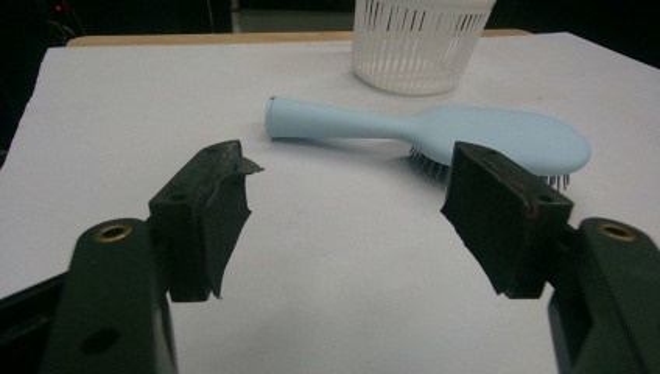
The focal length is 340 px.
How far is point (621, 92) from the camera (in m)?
0.44
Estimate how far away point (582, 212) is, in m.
0.24
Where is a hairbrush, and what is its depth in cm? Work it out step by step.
Location: (435, 134)
Opposite edges: (268, 105), (588, 156)
Size in the image = √((588 - 268)² + (156 - 105)²) = 324 px
True size ≈ 21.9 cm
Depth = focal length × true size / size in the image = 340 × 21.9 / 324 = 23.0 cm
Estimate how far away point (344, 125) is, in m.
0.24
